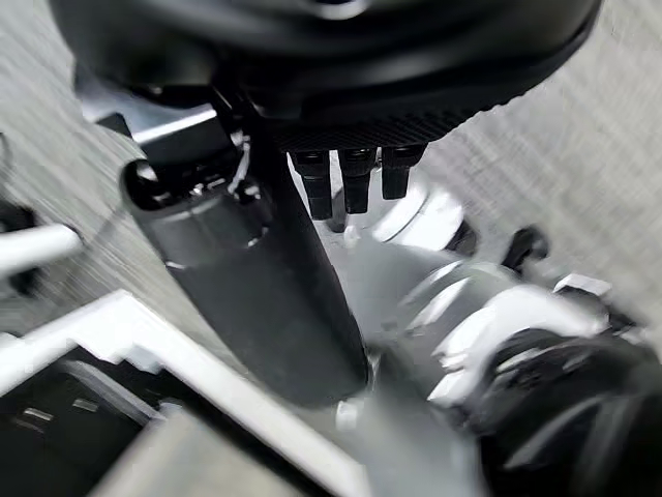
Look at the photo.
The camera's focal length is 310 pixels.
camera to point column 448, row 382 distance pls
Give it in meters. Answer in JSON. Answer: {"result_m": 0.103}
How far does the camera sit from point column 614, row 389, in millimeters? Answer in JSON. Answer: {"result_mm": 72}
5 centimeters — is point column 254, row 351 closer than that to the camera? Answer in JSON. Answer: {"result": false}
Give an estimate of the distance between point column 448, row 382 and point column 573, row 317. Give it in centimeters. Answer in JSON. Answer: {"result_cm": 5.0}
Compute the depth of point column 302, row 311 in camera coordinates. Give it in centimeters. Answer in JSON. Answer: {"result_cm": 7.8}
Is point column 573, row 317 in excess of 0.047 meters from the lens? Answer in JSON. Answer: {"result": true}
